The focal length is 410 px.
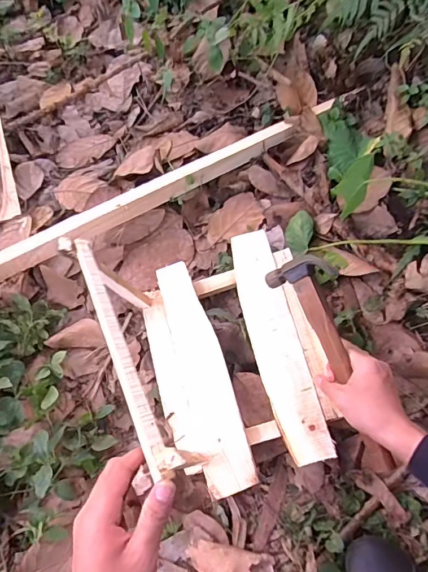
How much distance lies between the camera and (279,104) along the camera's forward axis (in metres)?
0.80

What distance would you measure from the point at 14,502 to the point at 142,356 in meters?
0.26

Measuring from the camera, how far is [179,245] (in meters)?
0.73

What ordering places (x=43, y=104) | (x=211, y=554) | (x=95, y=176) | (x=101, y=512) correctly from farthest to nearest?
(x=43, y=104) → (x=95, y=176) → (x=211, y=554) → (x=101, y=512)

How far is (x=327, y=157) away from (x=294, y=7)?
0.26 metres

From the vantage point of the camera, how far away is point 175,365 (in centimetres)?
61.3

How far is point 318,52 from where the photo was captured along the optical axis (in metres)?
0.83

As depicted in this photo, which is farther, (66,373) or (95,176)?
(95,176)

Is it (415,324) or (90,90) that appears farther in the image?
(90,90)

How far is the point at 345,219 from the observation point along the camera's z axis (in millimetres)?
681

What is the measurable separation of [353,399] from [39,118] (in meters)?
0.82

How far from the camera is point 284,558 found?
1.712 ft

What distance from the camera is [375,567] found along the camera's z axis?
1.564 ft

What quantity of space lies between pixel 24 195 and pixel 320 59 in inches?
25.38

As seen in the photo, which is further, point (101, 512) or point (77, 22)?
point (77, 22)

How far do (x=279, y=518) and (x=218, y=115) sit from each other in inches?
28.56

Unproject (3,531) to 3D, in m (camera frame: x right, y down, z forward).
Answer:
(-0.275, 0.321, 0.534)

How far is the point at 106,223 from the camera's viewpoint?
683 millimetres

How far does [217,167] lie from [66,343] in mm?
399

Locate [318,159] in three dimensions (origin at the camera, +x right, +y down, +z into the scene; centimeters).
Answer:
(18.8, -22.6, 73.8)

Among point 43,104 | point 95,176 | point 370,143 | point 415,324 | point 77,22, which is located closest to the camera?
point 415,324

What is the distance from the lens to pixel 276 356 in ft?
1.95

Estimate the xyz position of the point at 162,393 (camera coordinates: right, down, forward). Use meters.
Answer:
(-0.076, 0.158, 0.605)
